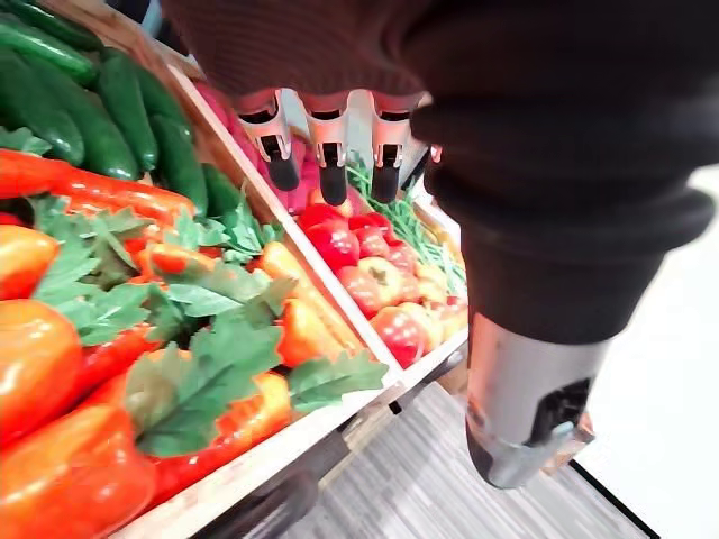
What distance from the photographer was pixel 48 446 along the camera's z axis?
10.8 centimetres

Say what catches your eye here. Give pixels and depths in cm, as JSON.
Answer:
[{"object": "carrots", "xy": [66, 370], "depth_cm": 12.5}]

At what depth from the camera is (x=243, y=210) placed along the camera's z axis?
1.026ft

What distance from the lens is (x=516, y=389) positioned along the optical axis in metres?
0.083

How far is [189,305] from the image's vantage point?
19.2 cm

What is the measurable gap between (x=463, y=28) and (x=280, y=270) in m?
0.248

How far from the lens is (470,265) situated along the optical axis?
0.078 m

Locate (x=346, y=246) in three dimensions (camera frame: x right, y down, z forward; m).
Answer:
(-0.026, -0.038, 0.383)

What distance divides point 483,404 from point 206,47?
0.359ft

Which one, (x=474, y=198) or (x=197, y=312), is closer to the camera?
(x=474, y=198)

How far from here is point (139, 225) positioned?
0.754 feet

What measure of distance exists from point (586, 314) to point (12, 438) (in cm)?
17.2

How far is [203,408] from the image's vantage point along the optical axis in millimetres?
136

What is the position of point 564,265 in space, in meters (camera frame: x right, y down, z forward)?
(0.036, -0.003, 0.062)

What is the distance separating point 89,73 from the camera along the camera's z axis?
34.5 centimetres

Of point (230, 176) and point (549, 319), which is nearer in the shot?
point (549, 319)

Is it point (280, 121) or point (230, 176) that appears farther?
point (230, 176)

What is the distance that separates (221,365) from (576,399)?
0.419 ft
